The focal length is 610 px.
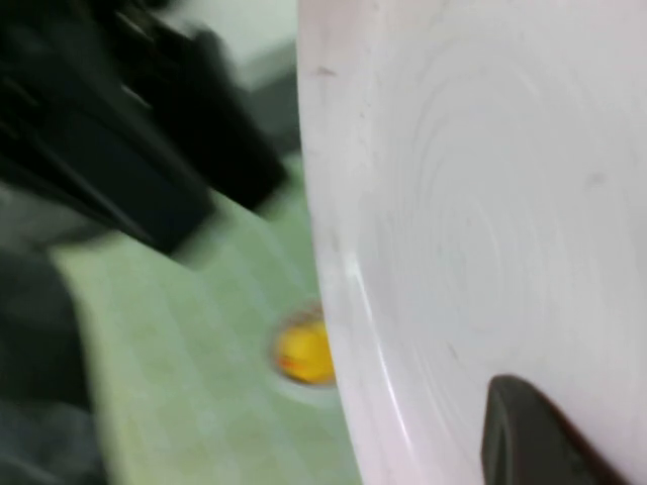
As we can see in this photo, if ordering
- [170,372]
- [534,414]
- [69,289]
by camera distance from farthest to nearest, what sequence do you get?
[69,289], [170,372], [534,414]

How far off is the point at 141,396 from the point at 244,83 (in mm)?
376

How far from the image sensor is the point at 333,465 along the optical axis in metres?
0.426

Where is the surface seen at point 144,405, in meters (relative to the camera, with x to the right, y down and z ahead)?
(-0.139, 0.117, 0.482)

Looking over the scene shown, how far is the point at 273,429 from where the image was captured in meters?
0.450

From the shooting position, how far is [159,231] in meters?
0.170

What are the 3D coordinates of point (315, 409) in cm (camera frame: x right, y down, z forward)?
(-0.4, 11.4, 45.6)

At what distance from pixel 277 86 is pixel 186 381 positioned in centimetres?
38.0

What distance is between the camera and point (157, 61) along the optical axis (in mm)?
215

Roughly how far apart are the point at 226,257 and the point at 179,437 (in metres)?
0.182

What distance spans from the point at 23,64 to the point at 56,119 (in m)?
0.015

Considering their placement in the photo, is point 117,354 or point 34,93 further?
point 117,354

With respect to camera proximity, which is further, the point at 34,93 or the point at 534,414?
the point at 34,93

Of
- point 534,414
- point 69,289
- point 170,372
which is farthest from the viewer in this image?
point 69,289

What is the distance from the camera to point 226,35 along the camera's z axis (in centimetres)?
71.4

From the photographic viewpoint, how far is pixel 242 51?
68.5cm

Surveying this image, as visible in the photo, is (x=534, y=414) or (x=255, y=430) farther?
(x=255, y=430)

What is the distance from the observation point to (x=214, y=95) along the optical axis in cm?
21.5

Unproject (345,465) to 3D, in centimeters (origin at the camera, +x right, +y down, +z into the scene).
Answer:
(1.6, 14.4, 42.4)

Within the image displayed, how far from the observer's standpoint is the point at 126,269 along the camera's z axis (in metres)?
0.590

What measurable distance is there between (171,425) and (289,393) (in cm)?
9.3

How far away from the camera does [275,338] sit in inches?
19.88

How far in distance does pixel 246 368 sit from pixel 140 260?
7.01 inches
